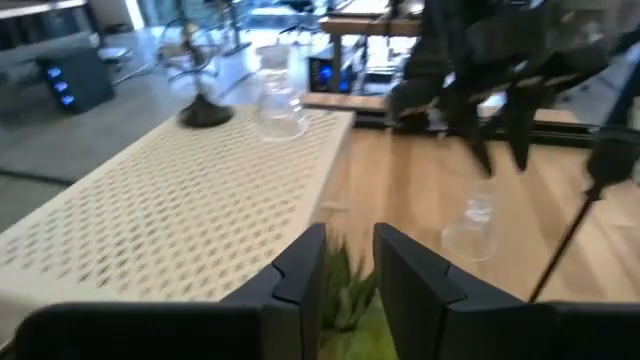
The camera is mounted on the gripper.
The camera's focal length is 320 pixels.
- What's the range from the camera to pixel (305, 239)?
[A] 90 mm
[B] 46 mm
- [A]
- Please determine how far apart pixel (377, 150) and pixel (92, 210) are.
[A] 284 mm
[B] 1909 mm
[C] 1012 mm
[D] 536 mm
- [D]
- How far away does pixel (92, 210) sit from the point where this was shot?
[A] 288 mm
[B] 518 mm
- [A]
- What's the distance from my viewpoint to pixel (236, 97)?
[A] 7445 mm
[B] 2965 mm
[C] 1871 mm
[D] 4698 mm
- [B]
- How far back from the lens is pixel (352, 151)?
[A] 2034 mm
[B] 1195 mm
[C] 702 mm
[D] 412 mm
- [C]
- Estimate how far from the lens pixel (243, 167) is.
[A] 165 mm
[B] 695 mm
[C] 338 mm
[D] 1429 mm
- [C]
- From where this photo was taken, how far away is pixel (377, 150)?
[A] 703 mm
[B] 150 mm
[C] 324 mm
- [A]
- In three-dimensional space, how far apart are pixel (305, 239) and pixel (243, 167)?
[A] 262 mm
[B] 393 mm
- [A]
